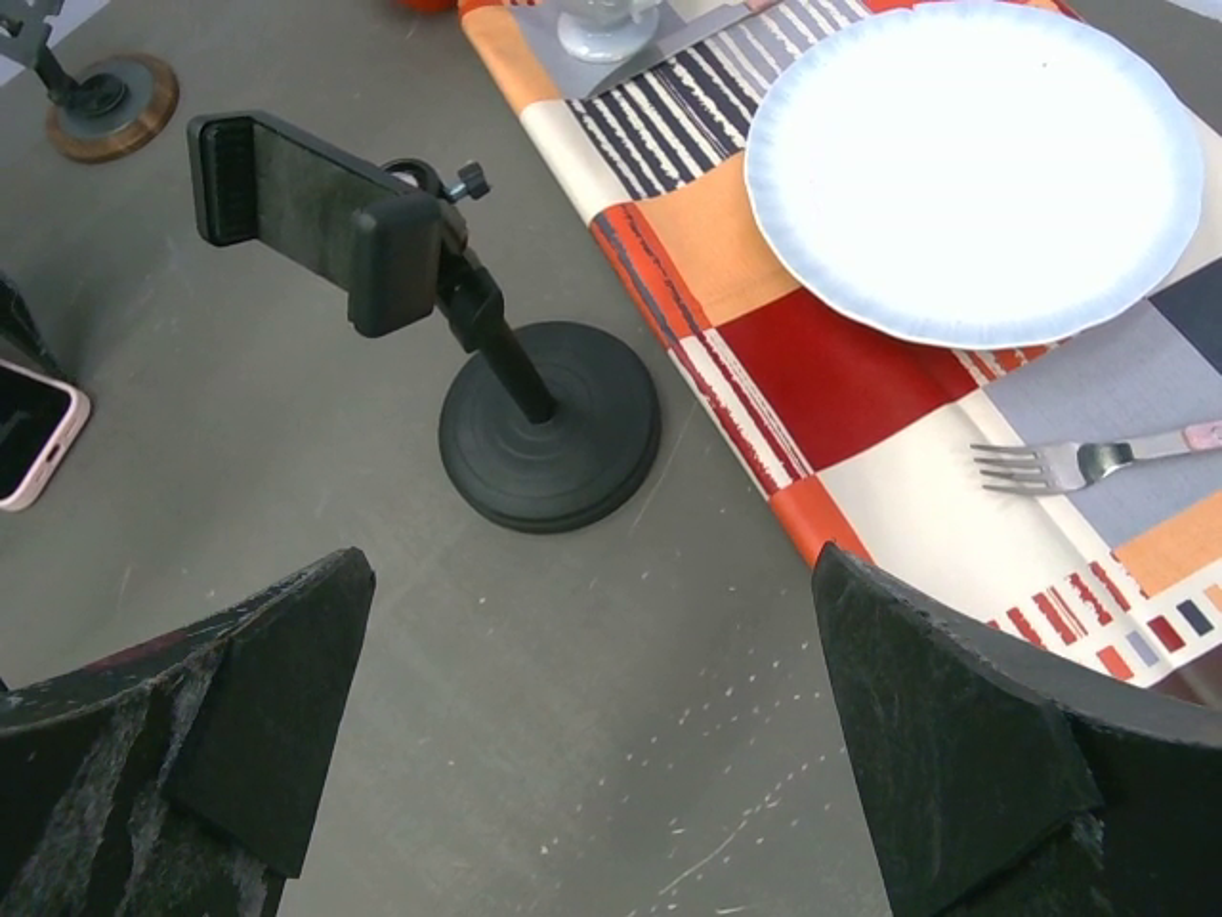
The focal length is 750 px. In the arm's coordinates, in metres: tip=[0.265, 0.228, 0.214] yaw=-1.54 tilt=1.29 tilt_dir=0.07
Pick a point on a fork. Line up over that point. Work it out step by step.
Fork: at (1062, 467)
Going straight down, the gripper lands at: (654, 692)
Gap right in the image ≈ 0.189 m
Gap up in the image ≈ 0.094 m
Image right, in the arm's axes = (cos(yaw), sin(yaw)) = (cos(-1.54), sin(-1.54)) = (0.031, -1.000)
Image up, in the arm's axes = (-sin(yaw), cos(yaw)) = (1.000, 0.031)
Move = gap right × image right + gap up × image up = 0.189 × (0.031, -1.000) + 0.094 × (1.000, 0.031) = (0.100, -0.186) m
Target = tip + move = (0.265, 0.228) + (0.100, -0.186) = (0.365, 0.042) m
Length of the move = √(0.100² + (-0.186)²) = 0.211 m
Lined up before the move (within 0.02 m)? 0.211 ≥ 0.02, so no
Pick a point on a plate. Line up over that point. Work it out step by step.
Plate: at (978, 172)
Going straight down, the gripper lands at: (654, 692)
Gap right in the image ≈ 0.176 m
Gap up in the image ≈ 0.254 m
Image right, in the arm's axes = (cos(yaw), sin(yaw)) = (cos(-1.54), sin(-1.54)) = (0.031, -1.000)
Image up, in the arm's axes = (-sin(yaw), cos(yaw)) = (1.000, 0.031)
Move = gap right × image right + gap up × image up = 0.176 × (0.031, -1.000) + 0.254 × (1.000, 0.031) = (0.259, -0.168) m
Target = tip + move = (0.265, 0.228) + (0.259, -0.168) = (0.524, 0.060) m
Length of the move = √(0.259² + (-0.168)²) = 0.309 m
Lined up before the move (within 0.02 m)? 0.309 ≥ 0.02, so no
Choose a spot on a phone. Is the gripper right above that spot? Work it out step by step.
Phone: at (44, 411)
Going straight down, the gripper lands at: (654, 692)
Gap right in the image ≈ -0.340 m
Gap up in the image ≈ 0.156 m
Image right, in the arm's axes = (cos(yaw), sin(yaw)) = (cos(-1.54), sin(-1.54)) = (0.031, -1.000)
Image up, in the arm's axes = (-sin(yaw), cos(yaw)) = (1.000, 0.031)
Move = gap right × image right + gap up × image up = -0.340 × (0.031, -1.000) + 0.156 × (1.000, 0.031) = (0.145, 0.345) m
Target = tip + move = (0.265, 0.228) + (0.145, 0.345) = (0.410, 0.573) m
Length of the move = √(0.145² + 0.345²) = 0.374 m
Lined up (within 0.02 m)? 0.374 ≥ 0.02, so no
